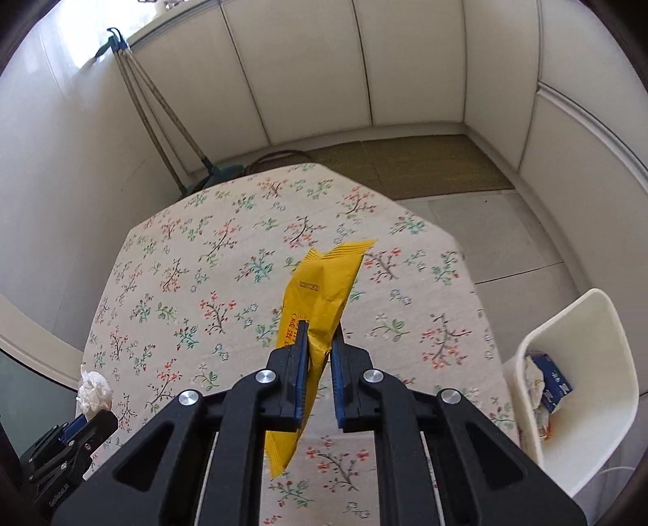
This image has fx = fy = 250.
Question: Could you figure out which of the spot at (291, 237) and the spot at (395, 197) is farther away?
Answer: The spot at (395, 197) is further.

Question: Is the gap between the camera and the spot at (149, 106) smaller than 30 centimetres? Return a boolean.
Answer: False

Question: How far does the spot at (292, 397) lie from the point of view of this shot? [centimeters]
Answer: Around 6.8 centimetres.

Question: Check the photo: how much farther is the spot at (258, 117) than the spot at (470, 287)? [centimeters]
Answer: Approximately 54.2 centimetres.

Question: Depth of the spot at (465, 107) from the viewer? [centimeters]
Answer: Depth: 72.8 centimetres.

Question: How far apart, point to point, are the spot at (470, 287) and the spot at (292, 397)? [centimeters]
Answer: My estimate is 24.5 centimetres.

